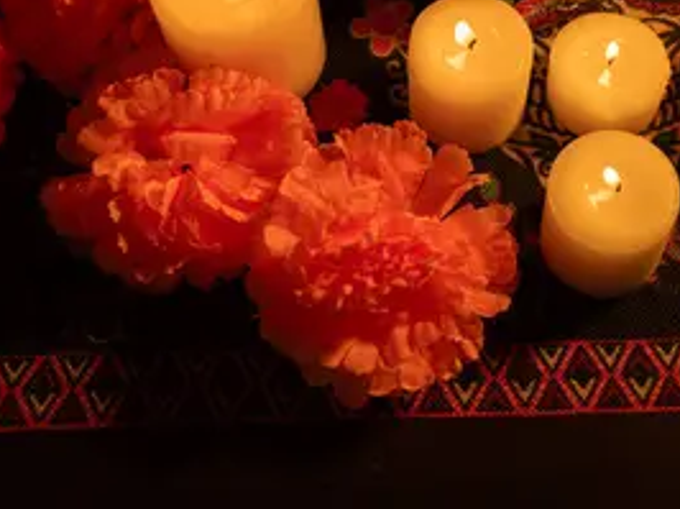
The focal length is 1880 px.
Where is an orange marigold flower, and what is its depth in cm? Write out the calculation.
Pixel: (382, 264)
Opposite edges: (336, 395), (425, 134)
Span in the image = sqrt((425 - 336)^2 + (395 - 134)^2) = 276 px
Actual span ≈ 10.0 cm
Depth = focal length * actual span / span in the image = 1880 * 10.0 / 276 = 68.1 cm
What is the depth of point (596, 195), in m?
0.71
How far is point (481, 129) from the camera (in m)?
0.75
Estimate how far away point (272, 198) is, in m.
0.70
